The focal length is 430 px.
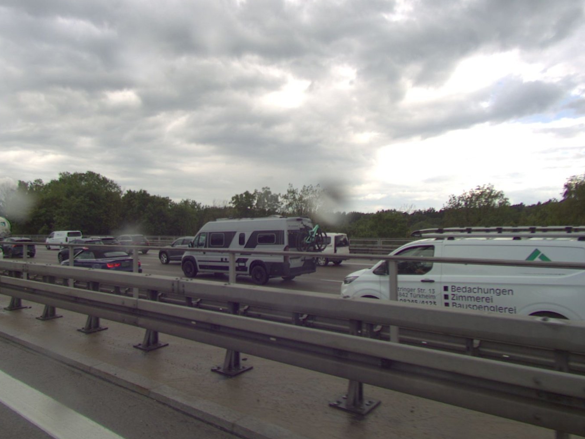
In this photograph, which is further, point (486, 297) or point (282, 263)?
point (282, 263)

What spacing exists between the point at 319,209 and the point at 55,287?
5768cm

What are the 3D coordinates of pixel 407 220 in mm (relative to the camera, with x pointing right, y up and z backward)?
(17389, -116, -68791)

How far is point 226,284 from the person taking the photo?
661 inches

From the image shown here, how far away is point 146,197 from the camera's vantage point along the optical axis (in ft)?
246

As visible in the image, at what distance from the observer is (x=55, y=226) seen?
228 feet

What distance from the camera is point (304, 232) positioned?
647 inches

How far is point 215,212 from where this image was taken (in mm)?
74288

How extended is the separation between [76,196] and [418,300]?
253 ft

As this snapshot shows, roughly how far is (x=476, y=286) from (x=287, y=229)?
8468 mm

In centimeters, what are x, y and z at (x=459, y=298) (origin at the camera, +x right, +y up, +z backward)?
(304, -140, -832)

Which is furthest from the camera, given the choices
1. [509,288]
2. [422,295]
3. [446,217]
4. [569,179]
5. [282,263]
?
[446,217]

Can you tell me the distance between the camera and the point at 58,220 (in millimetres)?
70329

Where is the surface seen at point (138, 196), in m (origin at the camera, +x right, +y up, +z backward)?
(-26.31, 3.95, -71.86)

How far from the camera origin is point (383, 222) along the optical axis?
69.7 metres

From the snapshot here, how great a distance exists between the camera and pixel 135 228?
71324mm

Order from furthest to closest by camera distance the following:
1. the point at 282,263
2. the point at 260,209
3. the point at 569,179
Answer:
the point at 260,209 > the point at 569,179 > the point at 282,263

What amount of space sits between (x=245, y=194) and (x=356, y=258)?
6596cm

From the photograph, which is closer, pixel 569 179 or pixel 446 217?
pixel 569 179

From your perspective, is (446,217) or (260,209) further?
(446,217)

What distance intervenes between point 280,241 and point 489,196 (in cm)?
6899

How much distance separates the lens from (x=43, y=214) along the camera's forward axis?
70.7 metres

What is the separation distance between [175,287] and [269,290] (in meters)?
3.82
